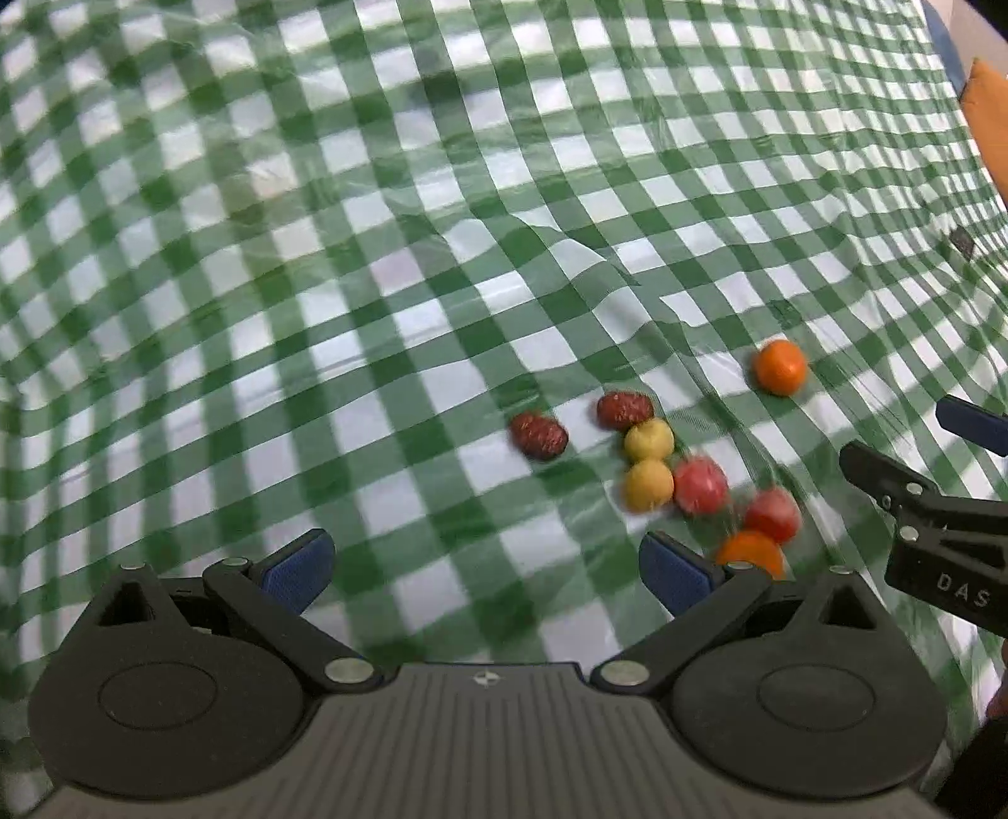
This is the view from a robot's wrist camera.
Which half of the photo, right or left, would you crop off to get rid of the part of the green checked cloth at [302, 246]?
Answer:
Left
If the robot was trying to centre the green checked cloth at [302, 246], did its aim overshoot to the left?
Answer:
No
